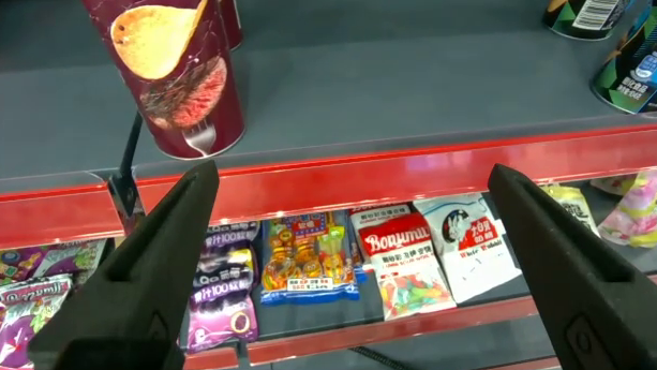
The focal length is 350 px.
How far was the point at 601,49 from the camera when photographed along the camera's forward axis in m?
0.332

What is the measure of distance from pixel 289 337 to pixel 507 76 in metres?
0.474

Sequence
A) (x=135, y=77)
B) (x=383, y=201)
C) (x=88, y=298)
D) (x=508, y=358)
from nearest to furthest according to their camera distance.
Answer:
(x=88, y=298) < (x=135, y=77) < (x=383, y=201) < (x=508, y=358)

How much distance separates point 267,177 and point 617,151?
267 mm

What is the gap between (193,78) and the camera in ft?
0.651

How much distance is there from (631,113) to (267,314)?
52.3 centimetres

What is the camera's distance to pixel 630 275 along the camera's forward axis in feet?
0.262

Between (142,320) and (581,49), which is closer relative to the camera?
(142,320)

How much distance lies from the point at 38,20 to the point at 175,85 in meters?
0.291

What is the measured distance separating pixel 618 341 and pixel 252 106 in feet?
0.836

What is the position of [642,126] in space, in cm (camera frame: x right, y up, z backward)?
(23.9, 4.5, -26.5)

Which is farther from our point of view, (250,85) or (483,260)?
(483,260)

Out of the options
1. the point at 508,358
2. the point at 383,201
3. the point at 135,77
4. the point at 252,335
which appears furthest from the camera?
the point at 508,358

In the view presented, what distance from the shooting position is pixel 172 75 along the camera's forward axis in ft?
0.633

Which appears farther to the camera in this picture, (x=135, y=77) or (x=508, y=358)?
(x=508, y=358)

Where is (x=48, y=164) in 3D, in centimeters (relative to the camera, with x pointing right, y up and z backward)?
(-19.2, 1.4, -23.9)

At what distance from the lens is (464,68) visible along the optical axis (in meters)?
0.313

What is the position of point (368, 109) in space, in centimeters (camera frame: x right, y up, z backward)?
(3.1, 5.8, -27.3)

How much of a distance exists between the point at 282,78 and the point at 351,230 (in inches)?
16.12

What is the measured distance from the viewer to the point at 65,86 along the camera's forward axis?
29.4 centimetres

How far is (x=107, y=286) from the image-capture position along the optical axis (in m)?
0.075

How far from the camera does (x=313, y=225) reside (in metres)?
0.642

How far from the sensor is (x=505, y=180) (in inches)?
4.59
